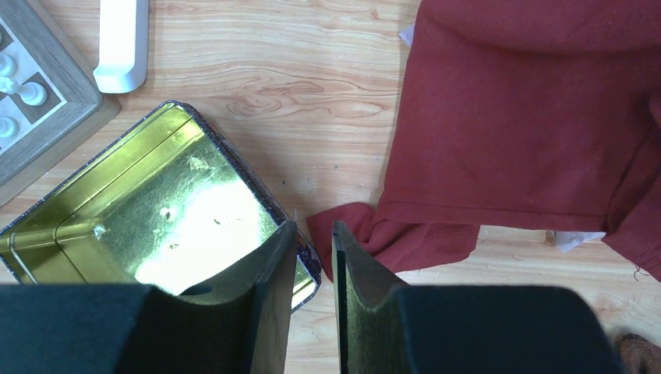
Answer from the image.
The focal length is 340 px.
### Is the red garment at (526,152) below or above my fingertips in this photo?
above

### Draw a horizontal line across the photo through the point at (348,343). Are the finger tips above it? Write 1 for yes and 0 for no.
1

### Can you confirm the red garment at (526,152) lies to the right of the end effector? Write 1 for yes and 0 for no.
1

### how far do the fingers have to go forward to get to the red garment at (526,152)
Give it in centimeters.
6.9

